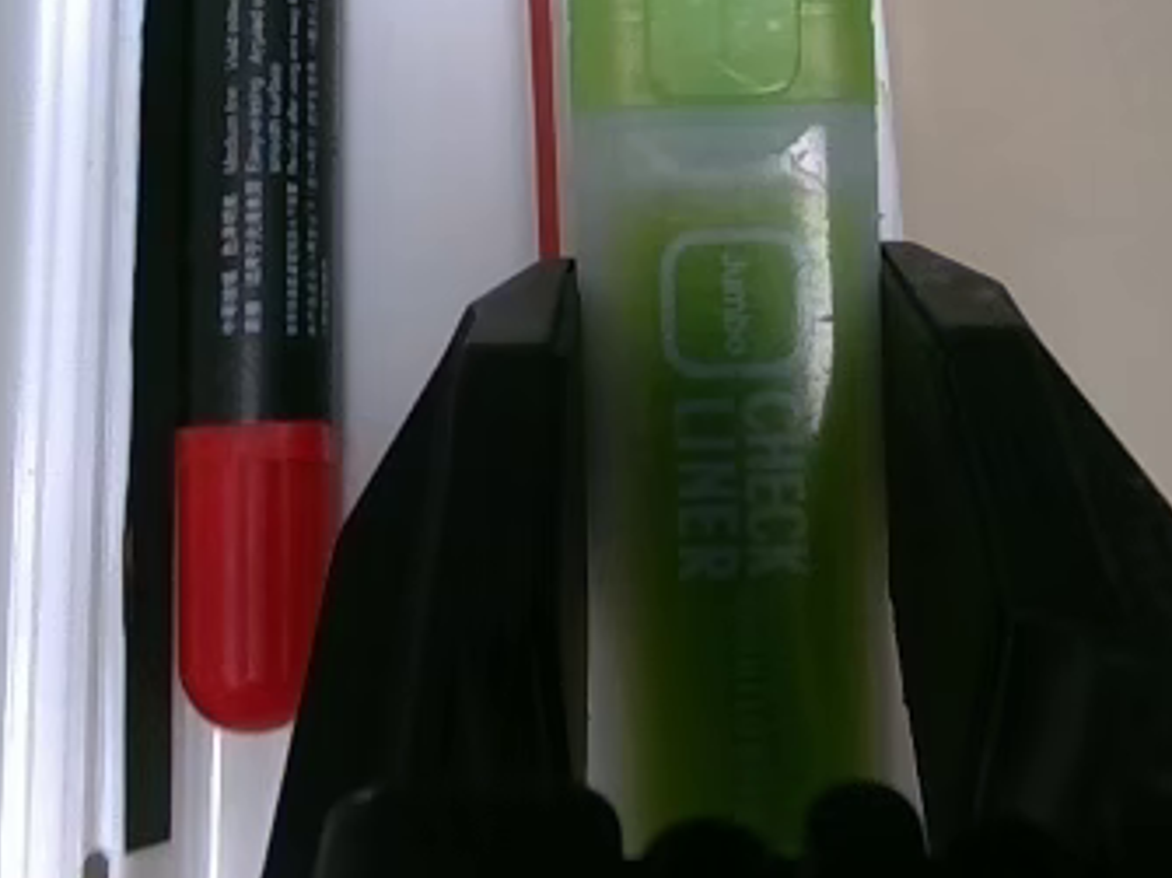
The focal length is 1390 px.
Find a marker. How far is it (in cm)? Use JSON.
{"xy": [253, 456], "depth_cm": 15.1}
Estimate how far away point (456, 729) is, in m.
0.075
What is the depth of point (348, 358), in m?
0.162
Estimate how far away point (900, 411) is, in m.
0.106
